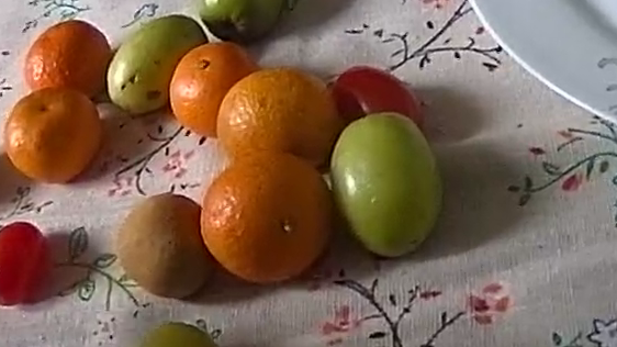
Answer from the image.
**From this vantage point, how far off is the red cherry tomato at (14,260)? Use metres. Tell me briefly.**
The red cherry tomato at (14,260) sits 0.224m from the camera.

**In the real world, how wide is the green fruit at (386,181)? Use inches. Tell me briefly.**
Width-wise, the green fruit at (386,181) comes in at 1.0in.

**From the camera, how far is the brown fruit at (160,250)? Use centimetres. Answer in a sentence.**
Looking through the camera, the brown fruit at (160,250) is about 20.3cm away.

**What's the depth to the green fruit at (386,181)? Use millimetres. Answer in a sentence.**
The camera sees the green fruit at (386,181) at a depth of 197mm.

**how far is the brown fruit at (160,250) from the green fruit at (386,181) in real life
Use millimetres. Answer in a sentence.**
The segment joining the green fruit at (386,181) and the brown fruit at (160,250) has a length of 60mm.

